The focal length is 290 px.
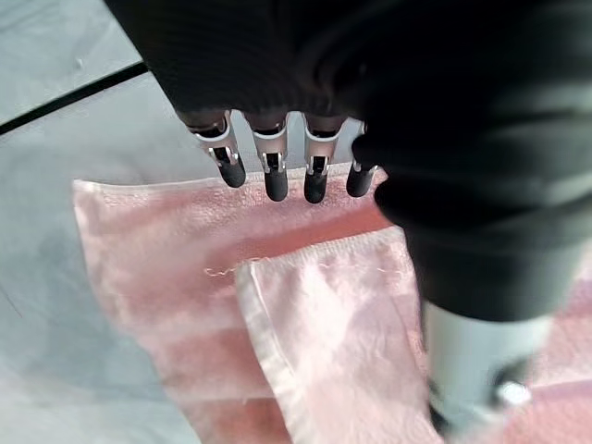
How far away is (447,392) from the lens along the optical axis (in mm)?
95

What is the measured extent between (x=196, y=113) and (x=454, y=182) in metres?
0.09

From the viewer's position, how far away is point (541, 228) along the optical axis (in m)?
0.06

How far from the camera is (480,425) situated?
93 millimetres

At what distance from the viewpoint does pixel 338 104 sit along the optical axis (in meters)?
0.08

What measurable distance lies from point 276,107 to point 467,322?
8.3cm

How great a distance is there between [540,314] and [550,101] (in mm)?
54

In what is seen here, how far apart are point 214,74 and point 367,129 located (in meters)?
0.04

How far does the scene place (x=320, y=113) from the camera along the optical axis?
91 mm

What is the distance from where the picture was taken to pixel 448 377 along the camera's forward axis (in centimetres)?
9.3

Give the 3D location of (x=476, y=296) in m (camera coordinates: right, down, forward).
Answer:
(0.044, 0.014, 0.073)

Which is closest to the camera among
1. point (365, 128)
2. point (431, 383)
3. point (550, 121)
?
point (550, 121)

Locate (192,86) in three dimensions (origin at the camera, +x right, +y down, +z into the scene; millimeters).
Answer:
(-31, -44, 83)

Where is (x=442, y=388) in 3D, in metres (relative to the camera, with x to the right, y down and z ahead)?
(0.047, 0.050, 0.096)

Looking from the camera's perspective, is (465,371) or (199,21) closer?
(199,21)

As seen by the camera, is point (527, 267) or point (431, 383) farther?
point (431, 383)

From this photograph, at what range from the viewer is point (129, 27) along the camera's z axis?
2.67 inches

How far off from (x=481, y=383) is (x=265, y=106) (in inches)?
4.19

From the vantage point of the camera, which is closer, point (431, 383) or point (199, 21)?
point (199, 21)

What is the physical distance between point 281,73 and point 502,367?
0.10 m

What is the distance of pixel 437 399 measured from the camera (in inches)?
3.95

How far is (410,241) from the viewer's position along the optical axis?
81 millimetres

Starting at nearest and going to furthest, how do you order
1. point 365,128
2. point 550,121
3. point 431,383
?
point 550,121 → point 365,128 → point 431,383
